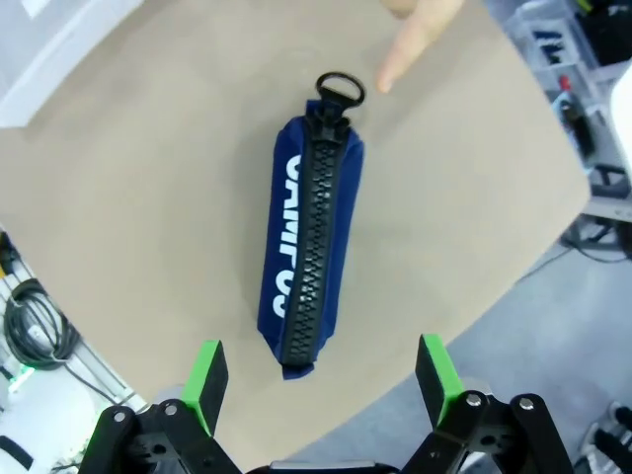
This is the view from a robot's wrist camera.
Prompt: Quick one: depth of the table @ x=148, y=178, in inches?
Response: 12.6 inches

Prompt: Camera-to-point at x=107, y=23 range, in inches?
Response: 10.4 inches

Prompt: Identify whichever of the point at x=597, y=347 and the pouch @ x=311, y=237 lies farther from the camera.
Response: the point at x=597, y=347

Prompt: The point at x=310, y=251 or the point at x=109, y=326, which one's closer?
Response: the point at x=310, y=251

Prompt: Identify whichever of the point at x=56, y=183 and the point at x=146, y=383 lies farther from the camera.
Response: the point at x=146, y=383

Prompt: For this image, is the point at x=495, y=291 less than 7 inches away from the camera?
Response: no

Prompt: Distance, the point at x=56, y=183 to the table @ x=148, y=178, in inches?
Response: 4.4 inches

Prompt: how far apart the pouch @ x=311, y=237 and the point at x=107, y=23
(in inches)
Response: 11.7 inches

